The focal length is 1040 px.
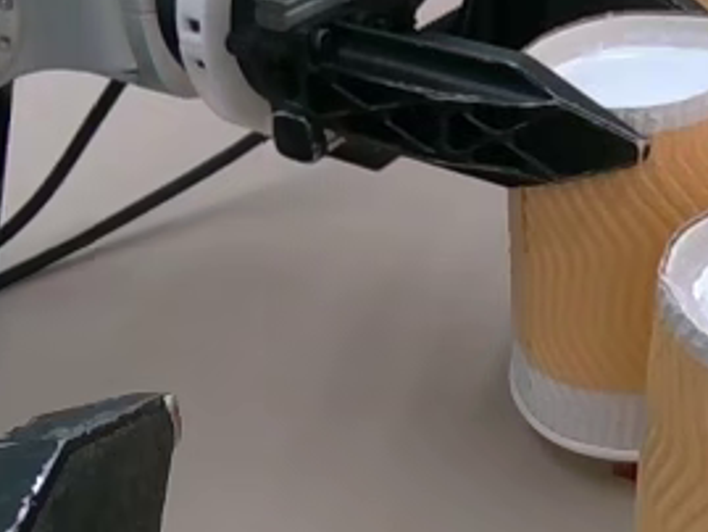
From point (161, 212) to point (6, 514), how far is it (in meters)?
0.341

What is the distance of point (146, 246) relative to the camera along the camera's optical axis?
38.6 centimetres

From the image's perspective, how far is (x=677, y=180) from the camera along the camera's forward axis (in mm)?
206

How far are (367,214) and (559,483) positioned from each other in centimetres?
15.0

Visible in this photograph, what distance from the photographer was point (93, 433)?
8.2cm

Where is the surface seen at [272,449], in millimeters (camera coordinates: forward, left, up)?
(283, 23, -50)

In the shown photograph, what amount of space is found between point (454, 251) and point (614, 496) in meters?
0.122

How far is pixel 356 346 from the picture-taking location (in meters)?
0.314

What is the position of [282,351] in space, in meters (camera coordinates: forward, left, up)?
(0.318, 0.022, -0.026)

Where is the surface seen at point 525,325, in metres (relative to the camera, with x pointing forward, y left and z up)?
(0.243, -0.040, -0.014)

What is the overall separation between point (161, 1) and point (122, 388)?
114 mm

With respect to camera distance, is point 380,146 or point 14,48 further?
point 14,48

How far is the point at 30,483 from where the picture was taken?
7.2 centimetres

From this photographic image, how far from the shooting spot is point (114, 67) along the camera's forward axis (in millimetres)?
298

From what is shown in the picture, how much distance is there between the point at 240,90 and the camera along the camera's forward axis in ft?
0.863

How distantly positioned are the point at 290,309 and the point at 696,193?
6.29 inches

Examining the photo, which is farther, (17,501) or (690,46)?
(690,46)

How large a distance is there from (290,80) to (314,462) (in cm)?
9.9

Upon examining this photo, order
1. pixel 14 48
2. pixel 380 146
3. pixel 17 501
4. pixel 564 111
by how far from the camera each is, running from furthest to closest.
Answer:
1. pixel 14 48
2. pixel 380 146
3. pixel 564 111
4. pixel 17 501

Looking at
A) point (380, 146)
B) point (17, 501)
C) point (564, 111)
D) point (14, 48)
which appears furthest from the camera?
point (14, 48)

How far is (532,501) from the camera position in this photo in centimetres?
24.9

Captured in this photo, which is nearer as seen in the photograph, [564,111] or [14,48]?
[564,111]

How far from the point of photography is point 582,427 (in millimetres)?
239
